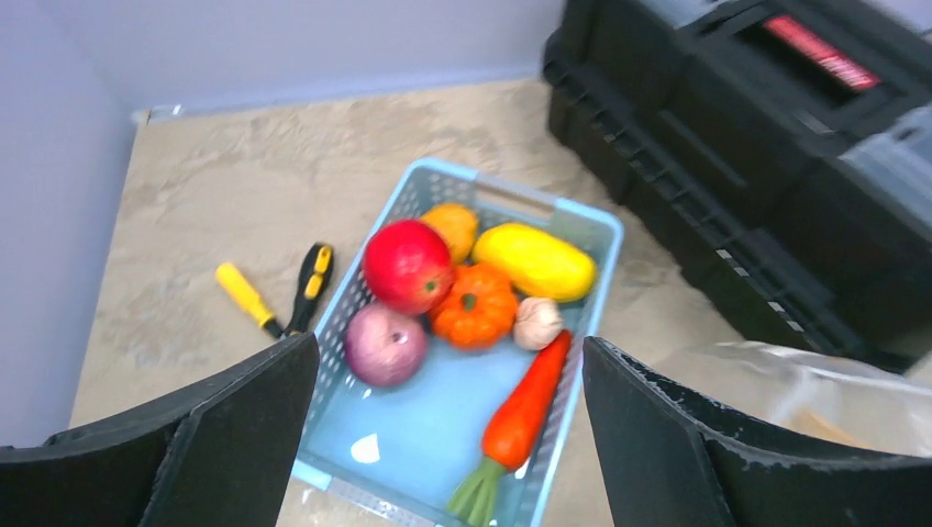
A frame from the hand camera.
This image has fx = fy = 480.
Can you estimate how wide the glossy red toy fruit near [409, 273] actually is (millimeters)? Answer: 77 mm
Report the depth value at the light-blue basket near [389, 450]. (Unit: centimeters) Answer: 41.6 cm
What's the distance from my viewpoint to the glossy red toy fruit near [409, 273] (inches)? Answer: 14.9 in
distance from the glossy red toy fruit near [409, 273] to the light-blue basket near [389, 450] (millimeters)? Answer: 163 mm
